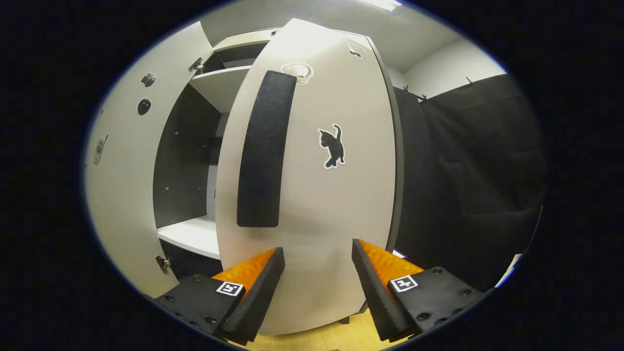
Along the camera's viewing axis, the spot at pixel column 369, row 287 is 75 mm out.
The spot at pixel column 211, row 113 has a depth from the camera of 425 mm.
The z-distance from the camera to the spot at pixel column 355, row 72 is 217 mm.
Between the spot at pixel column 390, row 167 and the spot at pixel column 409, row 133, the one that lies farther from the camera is the spot at pixel column 409, row 133.
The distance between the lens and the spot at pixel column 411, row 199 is 749 mm.
